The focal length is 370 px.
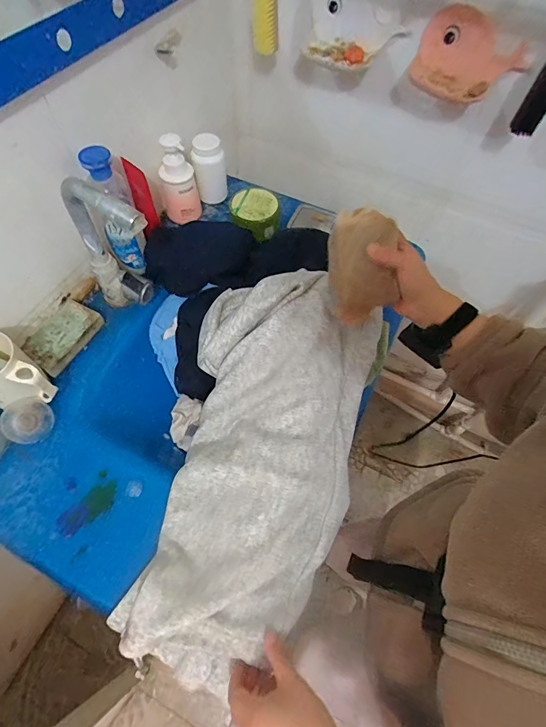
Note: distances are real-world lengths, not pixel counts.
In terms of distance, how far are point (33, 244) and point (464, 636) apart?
652 millimetres

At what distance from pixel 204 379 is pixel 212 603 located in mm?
362

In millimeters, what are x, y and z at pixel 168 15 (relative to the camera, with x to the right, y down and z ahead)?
(-154, -512, 541)

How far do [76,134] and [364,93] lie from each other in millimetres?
468

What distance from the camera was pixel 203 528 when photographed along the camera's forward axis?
1.526 ft

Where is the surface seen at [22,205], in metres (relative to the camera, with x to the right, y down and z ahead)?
(-0.339, -0.214, 0.498)

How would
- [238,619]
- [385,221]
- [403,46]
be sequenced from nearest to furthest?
[238,619] < [385,221] < [403,46]

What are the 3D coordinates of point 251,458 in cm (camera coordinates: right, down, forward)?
(-2.9, 12.8, 49.7)

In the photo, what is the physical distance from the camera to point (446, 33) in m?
0.513

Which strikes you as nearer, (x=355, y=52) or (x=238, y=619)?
(x=238, y=619)

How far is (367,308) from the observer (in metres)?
0.475

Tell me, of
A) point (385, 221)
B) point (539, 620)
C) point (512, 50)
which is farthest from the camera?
point (512, 50)

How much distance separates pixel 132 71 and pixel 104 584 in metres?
0.705

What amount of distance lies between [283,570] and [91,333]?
459mm

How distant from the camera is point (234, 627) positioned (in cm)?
40.8

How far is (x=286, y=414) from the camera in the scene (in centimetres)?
53.1

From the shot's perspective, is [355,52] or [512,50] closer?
[512,50]

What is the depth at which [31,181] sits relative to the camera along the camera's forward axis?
0.488 meters

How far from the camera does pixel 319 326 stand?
0.542 metres

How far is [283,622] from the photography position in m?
0.429

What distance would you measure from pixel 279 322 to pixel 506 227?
514 millimetres

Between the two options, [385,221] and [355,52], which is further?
[355,52]

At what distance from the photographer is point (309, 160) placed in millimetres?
889
